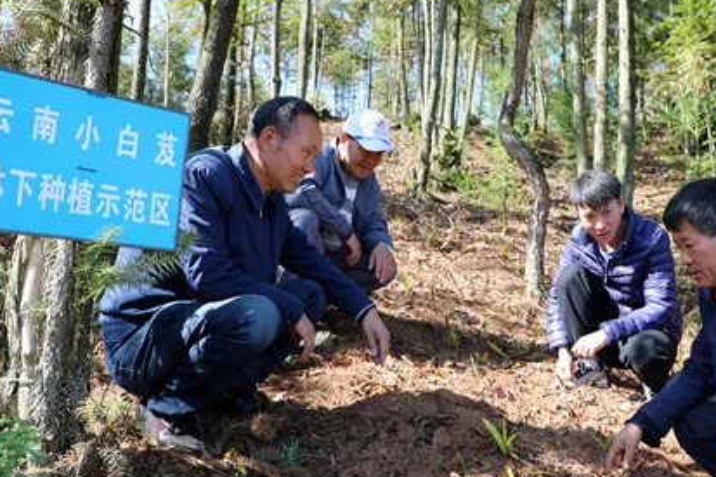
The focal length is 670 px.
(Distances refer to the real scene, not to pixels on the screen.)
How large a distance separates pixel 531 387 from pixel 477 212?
205 inches

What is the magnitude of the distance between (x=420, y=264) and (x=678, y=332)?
9.02 ft

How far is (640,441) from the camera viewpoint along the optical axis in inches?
108

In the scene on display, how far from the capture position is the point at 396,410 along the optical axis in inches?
123

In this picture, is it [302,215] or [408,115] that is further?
[408,115]

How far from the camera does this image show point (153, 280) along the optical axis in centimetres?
227

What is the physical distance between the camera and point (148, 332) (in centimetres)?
261

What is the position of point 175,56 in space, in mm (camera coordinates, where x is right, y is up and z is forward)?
(-4861, 4906, 18465)

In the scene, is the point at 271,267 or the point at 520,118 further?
the point at 520,118

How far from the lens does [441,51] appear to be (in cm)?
966

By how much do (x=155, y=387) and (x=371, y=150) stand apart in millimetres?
1842

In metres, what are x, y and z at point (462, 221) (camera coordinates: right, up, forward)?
(1.27, 0.21, 7.99)

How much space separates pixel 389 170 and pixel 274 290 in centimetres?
921

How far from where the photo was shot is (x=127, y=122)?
2.11m

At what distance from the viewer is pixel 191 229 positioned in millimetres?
2402

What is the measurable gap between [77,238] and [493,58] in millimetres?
25101

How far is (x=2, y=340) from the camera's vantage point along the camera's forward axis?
7.49 ft

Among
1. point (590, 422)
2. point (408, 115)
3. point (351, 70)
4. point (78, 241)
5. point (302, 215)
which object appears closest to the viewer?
point (78, 241)

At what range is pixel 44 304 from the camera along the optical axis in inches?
86.7

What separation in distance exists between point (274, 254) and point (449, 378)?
1.23 m

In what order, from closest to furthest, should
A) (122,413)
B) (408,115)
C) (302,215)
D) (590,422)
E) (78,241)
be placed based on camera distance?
(78,241) < (122,413) < (590,422) < (302,215) < (408,115)

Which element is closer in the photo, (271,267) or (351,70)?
(271,267)

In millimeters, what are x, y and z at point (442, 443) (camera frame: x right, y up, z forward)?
(375, -897, 2897)
